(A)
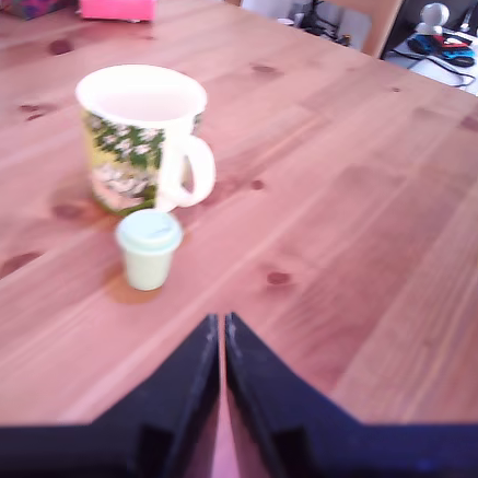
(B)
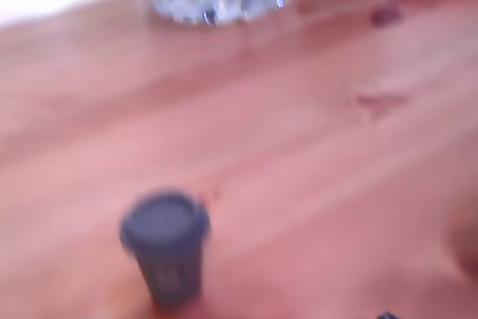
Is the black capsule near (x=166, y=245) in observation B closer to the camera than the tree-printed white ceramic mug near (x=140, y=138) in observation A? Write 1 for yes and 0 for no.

1

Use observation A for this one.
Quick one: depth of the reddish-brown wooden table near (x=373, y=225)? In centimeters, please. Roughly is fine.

37

